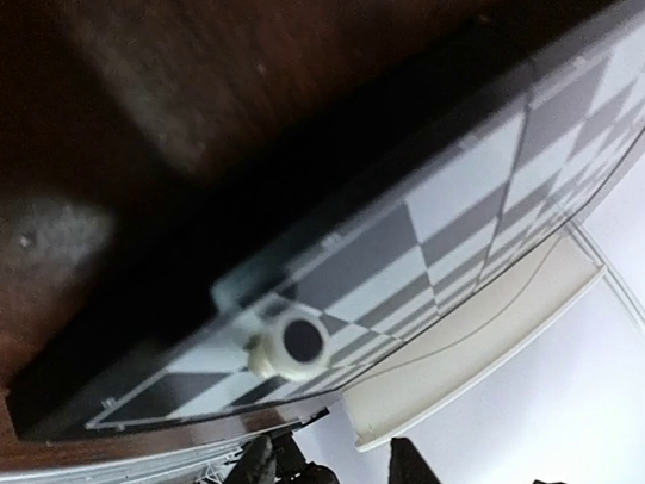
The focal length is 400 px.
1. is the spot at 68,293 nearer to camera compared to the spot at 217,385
yes
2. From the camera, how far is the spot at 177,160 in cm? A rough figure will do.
6
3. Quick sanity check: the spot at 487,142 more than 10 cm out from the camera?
no
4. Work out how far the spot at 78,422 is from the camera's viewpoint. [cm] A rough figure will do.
8
